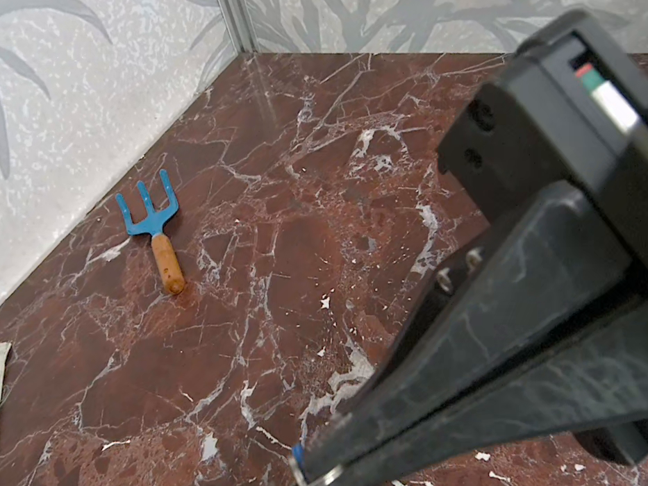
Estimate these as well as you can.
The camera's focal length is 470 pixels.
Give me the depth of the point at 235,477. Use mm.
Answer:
Somewhere near 346 mm.
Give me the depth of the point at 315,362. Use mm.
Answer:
Somewhere near 399 mm.
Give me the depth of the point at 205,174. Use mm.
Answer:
Somewhere near 625 mm.
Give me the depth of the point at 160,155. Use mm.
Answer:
Somewhere near 681 mm.
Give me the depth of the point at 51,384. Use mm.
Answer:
Somewhere near 443 mm.
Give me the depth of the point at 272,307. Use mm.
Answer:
Somewhere near 449 mm.
